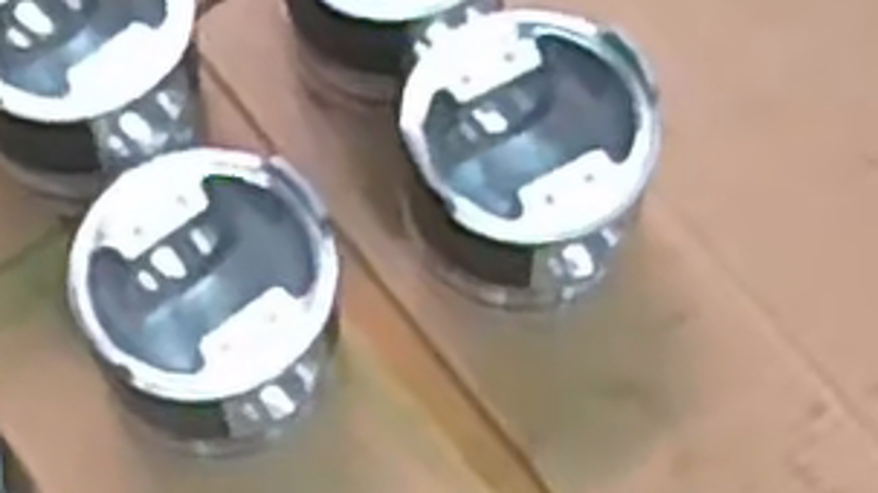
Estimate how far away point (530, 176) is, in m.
0.701
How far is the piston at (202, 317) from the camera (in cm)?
72.1
